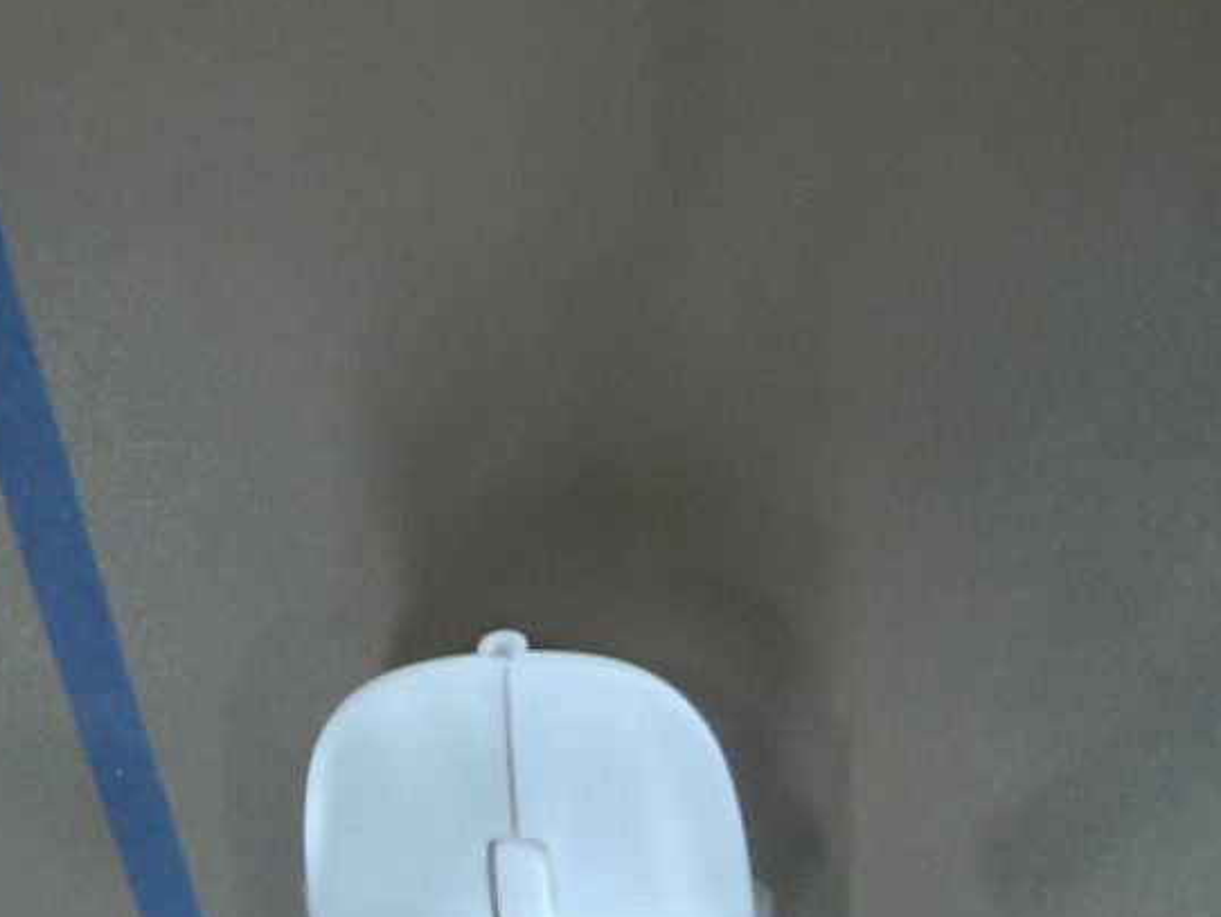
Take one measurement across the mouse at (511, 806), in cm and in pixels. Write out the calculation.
Actual size ≈ 5.5 cm
Opposite edges: (305, 806), (737, 806)
Apparent size = 737 - 305 = 432 px
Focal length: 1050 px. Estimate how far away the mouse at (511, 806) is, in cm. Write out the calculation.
Depth = focal length · actual size / apparent size = 1050 · 5.5 / 432 = 13.4 cm
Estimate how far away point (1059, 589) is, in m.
0.135
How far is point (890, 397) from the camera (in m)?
0.126
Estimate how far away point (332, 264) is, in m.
0.124
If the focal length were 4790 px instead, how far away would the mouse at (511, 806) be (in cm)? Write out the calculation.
Depth = focal length · actual size / apparent size = 4790 · 5.5 / 432 = 61.0 cm
